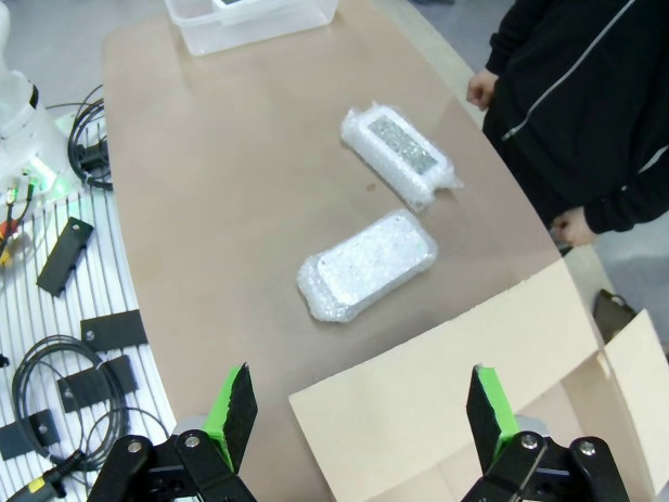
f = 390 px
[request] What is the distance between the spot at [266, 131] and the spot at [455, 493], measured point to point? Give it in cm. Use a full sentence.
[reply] The distance of the spot at [266, 131] from the spot at [455, 493] is about 58.4 cm.
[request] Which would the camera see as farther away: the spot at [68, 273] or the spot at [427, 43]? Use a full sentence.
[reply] In this photo, of the spot at [68, 273] and the spot at [427, 43], the more distant one is the spot at [427, 43].
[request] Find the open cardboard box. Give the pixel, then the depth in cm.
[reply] [447, 396], 34.4 cm
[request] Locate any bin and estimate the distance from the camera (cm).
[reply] [209, 30], 58.7 cm
